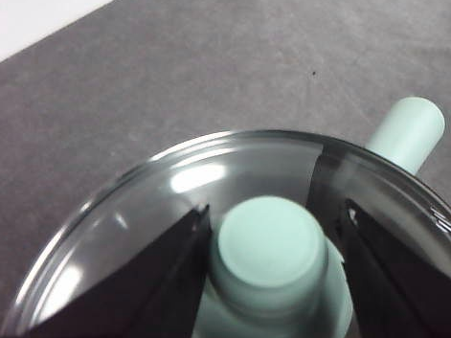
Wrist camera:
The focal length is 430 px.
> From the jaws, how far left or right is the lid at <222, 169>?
Left: 1 inch
